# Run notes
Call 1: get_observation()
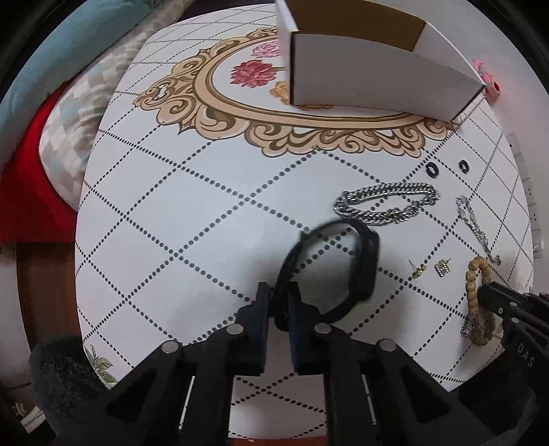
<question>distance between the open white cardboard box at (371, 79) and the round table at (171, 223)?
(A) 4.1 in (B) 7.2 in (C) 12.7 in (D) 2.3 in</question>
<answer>(B)</answer>
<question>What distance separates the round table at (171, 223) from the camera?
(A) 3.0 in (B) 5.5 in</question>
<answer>(B)</answer>
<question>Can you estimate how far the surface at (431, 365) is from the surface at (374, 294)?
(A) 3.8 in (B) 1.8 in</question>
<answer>(A)</answer>
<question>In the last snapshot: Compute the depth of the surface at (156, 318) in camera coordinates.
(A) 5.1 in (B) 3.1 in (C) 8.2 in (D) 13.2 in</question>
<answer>(A)</answer>
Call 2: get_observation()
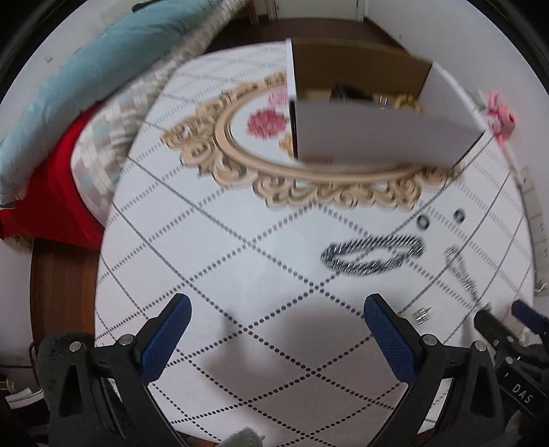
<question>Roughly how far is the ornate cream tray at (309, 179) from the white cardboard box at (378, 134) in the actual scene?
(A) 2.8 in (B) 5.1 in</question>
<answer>(A)</answer>
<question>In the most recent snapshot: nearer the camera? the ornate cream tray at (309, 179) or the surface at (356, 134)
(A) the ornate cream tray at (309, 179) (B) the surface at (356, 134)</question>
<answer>(B)</answer>
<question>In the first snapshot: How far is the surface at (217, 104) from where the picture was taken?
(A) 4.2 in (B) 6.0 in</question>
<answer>(B)</answer>
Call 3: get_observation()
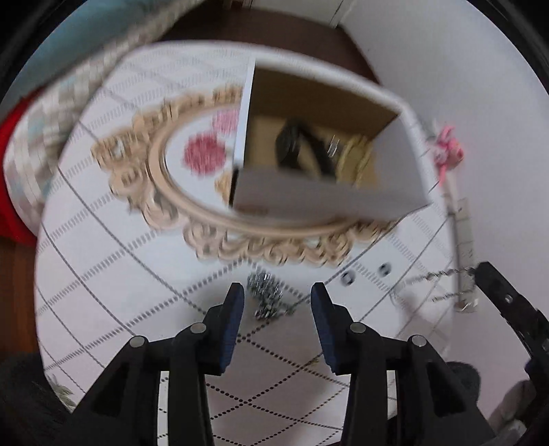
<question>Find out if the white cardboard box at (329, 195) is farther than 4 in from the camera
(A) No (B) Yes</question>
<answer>(B)</answer>
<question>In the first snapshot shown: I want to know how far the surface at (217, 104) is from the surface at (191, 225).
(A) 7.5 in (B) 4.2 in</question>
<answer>(B)</answer>
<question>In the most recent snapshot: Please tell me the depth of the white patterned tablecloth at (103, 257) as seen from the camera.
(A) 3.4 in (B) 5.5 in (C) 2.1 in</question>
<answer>(B)</answer>
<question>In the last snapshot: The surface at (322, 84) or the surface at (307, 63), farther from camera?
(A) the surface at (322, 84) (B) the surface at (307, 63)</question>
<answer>(B)</answer>
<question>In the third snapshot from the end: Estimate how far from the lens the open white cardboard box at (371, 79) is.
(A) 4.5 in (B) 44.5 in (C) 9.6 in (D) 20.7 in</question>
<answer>(A)</answer>
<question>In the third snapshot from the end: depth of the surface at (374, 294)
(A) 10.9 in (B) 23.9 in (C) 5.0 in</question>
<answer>(C)</answer>
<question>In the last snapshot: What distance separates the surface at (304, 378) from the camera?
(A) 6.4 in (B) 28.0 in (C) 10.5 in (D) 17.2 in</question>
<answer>(A)</answer>
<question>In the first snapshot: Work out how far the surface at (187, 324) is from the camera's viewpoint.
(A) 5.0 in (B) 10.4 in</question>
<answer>(A)</answer>
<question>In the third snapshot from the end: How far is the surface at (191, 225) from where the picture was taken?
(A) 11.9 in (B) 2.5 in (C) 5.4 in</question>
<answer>(C)</answer>
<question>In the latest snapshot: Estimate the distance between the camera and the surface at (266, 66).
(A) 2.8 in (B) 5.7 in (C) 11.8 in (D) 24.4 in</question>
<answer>(B)</answer>
